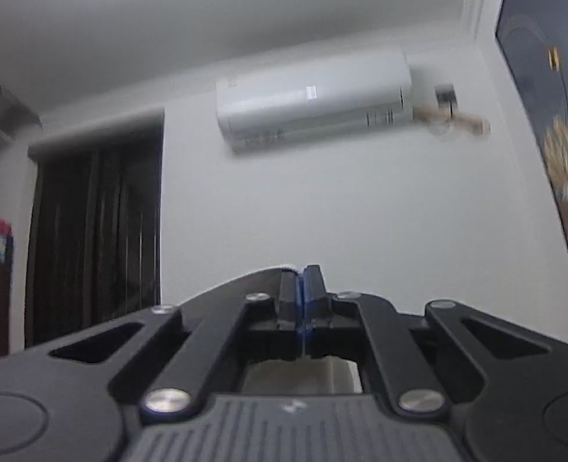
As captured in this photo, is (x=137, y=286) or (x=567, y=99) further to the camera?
(x=137, y=286)

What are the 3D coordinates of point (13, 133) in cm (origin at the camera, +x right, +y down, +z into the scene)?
(-170.5, -55.6, 229.7)

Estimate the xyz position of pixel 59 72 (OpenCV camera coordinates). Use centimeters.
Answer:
(-111.9, -74.8, 184.3)

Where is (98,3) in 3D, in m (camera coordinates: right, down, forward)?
(-0.759, -0.887, 1.459)

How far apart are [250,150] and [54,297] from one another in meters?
1.283

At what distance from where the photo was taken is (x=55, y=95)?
6.621 ft

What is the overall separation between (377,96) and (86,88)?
146.9 cm

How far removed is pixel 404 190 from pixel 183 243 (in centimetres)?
94.8

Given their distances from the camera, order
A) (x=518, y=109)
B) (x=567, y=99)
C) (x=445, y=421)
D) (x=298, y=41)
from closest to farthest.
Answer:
(x=445, y=421) < (x=567, y=99) < (x=518, y=109) < (x=298, y=41)

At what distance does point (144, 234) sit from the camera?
6.487ft

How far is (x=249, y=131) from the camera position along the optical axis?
1782 millimetres

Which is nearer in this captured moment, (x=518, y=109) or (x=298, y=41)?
(x=518, y=109)

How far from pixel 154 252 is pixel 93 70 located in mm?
936

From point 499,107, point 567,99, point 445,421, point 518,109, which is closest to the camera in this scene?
point 445,421

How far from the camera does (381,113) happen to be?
1.707 m

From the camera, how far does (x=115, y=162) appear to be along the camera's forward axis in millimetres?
2161

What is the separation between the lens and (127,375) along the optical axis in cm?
6.7

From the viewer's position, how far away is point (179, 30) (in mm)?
1696

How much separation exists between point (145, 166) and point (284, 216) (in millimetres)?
817

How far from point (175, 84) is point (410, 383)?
7.206ft

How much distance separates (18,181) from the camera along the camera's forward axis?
7.250 feet

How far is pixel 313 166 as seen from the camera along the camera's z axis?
179.5 centimetres
